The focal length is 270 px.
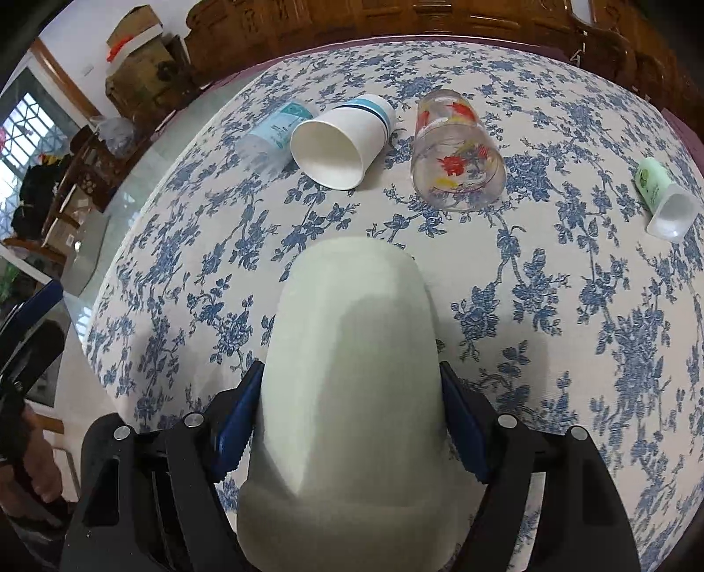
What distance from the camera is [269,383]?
89mm

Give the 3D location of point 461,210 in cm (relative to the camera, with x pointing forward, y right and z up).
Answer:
(18.2, 8.2, 6.4)

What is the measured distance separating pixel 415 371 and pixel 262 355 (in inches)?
4.94

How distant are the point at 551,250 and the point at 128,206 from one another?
698 mm

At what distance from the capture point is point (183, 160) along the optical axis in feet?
1.254

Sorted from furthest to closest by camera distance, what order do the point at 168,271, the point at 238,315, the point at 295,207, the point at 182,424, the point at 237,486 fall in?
the point at 168,271 > the point at 295,207 > the point at 238,315 > the point at 237,486 > the point at 182,424

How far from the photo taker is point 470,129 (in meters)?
0.136

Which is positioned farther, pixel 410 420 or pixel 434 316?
pixel 434 316

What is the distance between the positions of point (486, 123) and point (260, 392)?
30.8cm

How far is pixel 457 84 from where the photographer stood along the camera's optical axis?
0.852ft

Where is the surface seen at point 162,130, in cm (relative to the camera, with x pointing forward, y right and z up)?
(98.1, -100.7, 88.9)

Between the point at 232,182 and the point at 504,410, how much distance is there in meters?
0.344

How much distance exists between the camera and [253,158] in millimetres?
243

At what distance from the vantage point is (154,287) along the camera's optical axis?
0.254 metres

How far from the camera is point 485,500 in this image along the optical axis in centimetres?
4.3

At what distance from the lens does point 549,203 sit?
0.164 metres

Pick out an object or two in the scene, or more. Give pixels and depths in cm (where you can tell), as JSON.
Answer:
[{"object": "pale green cup", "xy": [352, 374], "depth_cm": 7.9}, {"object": "white paper cup", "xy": [341, 145], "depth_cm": 18.6}, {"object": "printed glass", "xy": [456, 161]}, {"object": "small green cup", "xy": [662, 198]}, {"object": "clear blue-labelled cup", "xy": [275, 134]}]

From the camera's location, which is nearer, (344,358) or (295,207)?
(344,358)
